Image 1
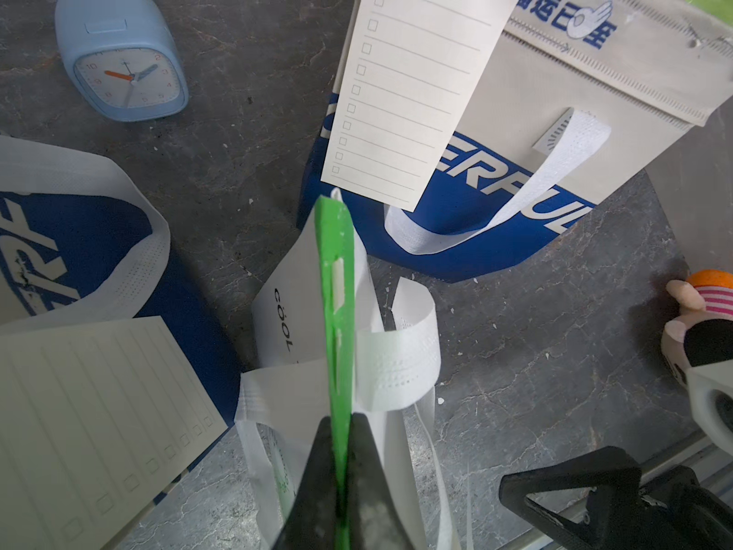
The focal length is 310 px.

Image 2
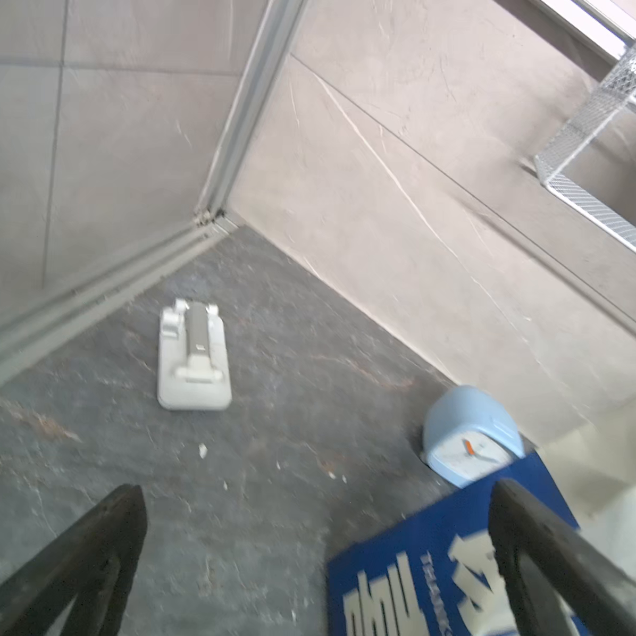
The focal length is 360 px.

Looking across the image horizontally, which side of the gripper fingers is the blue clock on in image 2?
right
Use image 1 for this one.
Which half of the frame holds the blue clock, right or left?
left
